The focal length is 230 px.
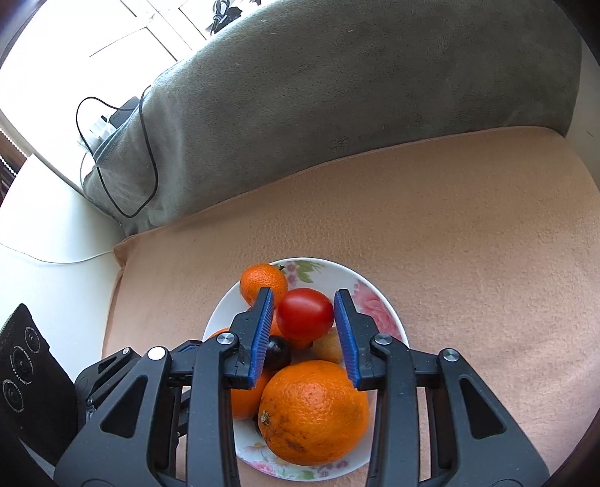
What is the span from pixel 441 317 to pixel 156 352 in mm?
168

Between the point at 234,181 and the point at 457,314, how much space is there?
0.843 ft

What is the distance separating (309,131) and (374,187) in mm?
81

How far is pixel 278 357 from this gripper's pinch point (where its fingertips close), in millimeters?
42

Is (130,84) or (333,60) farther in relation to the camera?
(130,84)

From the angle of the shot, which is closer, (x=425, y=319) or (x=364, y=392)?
(x=364, y=392)

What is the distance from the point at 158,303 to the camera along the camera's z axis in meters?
0.309

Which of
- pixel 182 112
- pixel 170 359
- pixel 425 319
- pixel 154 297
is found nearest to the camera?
pixel 170 359

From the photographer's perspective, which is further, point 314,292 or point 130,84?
point 130,84

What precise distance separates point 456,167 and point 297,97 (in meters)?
0.157

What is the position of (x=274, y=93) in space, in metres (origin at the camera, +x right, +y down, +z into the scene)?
(-0.023, -0.121, 0.168)

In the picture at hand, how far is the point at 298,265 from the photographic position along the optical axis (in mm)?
182

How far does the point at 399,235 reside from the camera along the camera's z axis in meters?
0.180

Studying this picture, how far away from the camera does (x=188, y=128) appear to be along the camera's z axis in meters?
0.194

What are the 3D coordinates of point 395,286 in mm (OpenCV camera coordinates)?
(72, 38, 164)

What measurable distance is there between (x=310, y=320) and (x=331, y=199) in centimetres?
13.8

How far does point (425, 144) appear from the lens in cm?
19.8

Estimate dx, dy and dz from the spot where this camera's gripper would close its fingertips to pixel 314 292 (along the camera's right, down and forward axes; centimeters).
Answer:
(0.7, -0.4, 0.3)

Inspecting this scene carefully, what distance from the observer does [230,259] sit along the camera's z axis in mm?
267

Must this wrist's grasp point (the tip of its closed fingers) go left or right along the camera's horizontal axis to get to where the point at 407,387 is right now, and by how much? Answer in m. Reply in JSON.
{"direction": "right", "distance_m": 0.030}

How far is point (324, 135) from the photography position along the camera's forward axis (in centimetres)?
20.9

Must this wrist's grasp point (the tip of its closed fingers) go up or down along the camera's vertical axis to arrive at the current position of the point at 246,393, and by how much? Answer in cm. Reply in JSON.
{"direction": "down", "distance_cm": 6.7}

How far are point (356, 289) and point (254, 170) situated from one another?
0.555ft

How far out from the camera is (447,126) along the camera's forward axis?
7.01 inches

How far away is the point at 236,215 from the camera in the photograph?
29.6cm

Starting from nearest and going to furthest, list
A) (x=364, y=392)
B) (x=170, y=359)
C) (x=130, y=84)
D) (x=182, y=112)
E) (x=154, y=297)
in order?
1. (x=170, y=359)
2. (x=364, y=392)
3. (x=182, y=112)
4. (x=154, y=297)
5. (x=130, y=84)

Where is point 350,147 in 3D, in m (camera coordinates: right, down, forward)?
(0.050, -0.092, 0.222)
